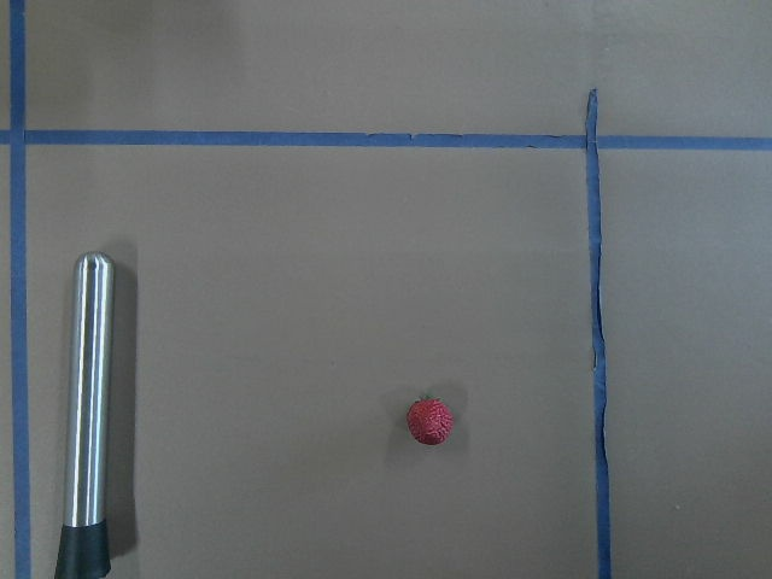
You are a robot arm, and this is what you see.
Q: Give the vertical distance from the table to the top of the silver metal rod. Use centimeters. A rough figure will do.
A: It reaches 2 cm.
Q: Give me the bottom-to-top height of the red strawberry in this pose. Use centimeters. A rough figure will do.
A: I'd say 3 cm.
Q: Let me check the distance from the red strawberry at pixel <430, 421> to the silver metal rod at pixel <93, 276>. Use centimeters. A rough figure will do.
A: That's roughly 23 cm.
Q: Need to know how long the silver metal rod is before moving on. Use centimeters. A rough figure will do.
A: around 17 cm
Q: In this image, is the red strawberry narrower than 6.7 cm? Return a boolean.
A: true
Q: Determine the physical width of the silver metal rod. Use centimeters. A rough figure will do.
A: Looks like 2 cm.
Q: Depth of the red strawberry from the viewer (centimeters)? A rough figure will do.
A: I'd say 37 cm.
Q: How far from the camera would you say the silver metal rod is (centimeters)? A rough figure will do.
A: Around 36 cm.
